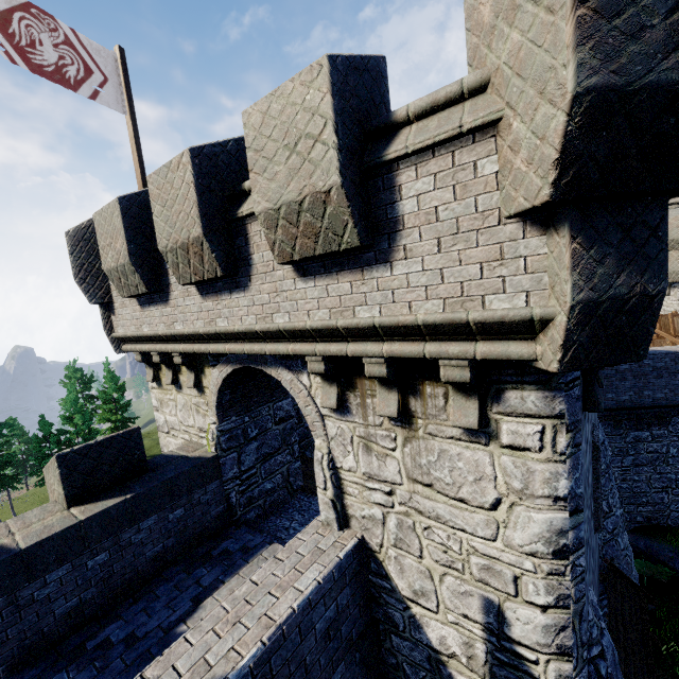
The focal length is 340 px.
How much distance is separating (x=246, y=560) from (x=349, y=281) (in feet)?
18.9

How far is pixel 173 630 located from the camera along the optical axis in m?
5.20

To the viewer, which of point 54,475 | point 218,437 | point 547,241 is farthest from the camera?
point 218,437

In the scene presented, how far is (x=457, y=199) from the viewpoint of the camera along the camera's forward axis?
3.19 m

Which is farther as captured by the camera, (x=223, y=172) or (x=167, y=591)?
(x=167, y=591)

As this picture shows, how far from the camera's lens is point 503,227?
3.00 meters

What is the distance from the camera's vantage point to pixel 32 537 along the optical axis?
5121 millimetres

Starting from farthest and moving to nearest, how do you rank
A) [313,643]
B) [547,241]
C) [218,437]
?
[218,437]
[313,643]
[547,241]

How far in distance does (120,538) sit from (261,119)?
6905 mm

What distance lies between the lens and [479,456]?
3986 mm

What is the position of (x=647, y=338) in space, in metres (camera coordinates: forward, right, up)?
(2.93, 2.66, 0.00)

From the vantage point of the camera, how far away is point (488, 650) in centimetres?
435

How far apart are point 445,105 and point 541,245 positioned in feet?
5.25

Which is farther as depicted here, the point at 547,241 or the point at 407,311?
the point at 407,311

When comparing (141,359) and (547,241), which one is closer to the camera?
(547,241)

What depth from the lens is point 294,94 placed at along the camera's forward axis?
3.51 m

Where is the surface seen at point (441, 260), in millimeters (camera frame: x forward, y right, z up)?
(3379, 1019, 787)

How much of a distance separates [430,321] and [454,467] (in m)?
1.95

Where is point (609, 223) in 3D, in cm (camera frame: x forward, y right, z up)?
(263, 210, 90)

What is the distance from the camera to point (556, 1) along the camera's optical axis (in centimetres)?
216

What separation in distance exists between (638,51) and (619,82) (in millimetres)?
222

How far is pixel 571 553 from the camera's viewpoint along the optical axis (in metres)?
3.70

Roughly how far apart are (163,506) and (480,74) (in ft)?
26.0
